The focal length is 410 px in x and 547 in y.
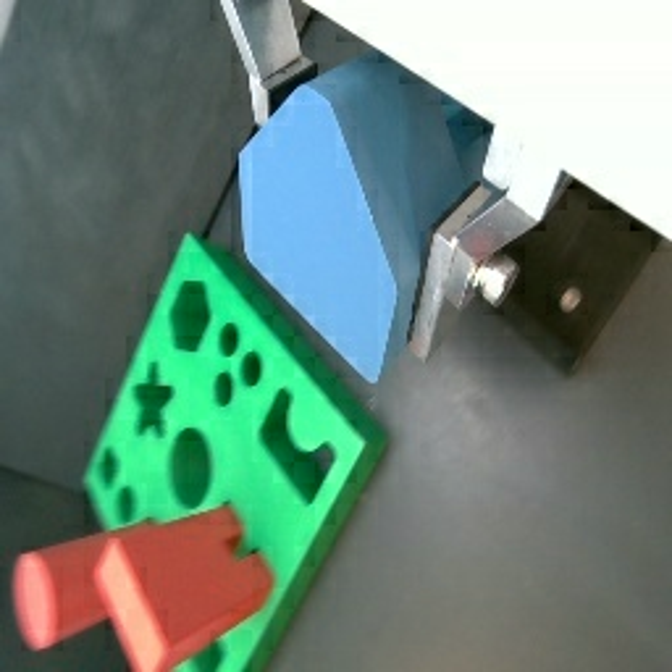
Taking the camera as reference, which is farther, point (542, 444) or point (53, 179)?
point (53, 179)

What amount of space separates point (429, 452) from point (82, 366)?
15.03 inches

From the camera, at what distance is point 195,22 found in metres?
0.38

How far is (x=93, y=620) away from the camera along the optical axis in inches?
11.72

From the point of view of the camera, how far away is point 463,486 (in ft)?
0.97

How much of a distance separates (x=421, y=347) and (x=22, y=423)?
50.5cm

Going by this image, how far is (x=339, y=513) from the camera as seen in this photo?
31.3cm

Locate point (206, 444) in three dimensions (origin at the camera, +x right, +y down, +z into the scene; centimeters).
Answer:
(-12.1, 7.9, 40.6)

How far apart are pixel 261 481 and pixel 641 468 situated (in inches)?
10.04

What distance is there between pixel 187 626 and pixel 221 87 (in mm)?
347

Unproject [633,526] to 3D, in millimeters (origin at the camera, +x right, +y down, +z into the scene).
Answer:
(185, 85, 246)

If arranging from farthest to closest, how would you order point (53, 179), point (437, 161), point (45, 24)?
point (53, 179) → point (45, 24) → point (437, 161)

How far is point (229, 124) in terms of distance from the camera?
407 millimetres

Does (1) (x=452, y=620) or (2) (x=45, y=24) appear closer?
(1) (x=452, y=620)

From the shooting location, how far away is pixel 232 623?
0.901 feet

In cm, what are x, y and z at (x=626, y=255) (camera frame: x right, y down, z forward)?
(18.6, -3.9, 25.4)

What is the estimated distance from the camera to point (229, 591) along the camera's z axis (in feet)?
0.90

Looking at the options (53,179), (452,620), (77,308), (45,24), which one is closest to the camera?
(452,620)

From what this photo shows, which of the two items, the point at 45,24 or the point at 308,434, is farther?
the point at 45,24

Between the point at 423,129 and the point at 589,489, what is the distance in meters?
0.22

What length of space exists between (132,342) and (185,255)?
129mm

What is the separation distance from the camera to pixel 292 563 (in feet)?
0.99

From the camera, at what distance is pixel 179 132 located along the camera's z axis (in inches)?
15.80
